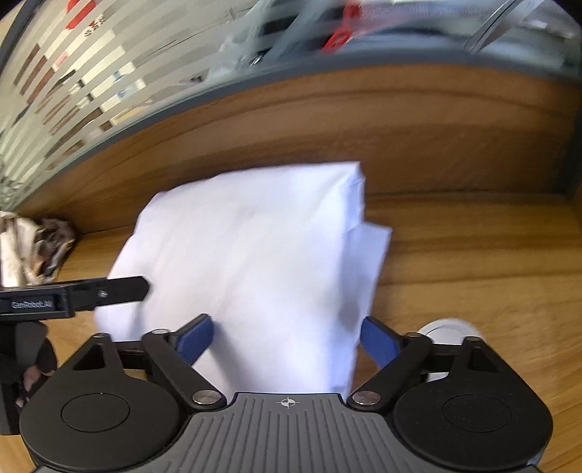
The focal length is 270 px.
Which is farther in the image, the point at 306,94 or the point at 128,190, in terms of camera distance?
the point at 128,190

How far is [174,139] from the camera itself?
0.750 ft

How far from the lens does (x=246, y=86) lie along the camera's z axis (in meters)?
0.181

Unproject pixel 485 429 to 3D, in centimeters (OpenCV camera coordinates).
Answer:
(4.0, 3.6, 3.5)

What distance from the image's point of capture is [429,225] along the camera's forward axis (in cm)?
20.7

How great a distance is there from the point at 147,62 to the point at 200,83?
60 millimetres

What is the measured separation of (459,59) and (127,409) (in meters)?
0.245

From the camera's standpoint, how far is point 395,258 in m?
0.201

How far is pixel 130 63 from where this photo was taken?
0.175 meters

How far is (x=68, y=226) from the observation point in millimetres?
383

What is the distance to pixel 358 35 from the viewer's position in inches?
5.63

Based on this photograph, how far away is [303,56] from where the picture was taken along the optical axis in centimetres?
16.0

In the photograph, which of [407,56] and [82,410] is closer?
[82,410]

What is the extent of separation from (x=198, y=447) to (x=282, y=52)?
8.78 inches

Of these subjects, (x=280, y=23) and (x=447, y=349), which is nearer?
(x=447, y=349)

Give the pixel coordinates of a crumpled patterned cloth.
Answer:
(32, 250)

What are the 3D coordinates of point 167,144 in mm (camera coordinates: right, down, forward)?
(-118, -104, 234)

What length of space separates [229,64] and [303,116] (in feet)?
0.248
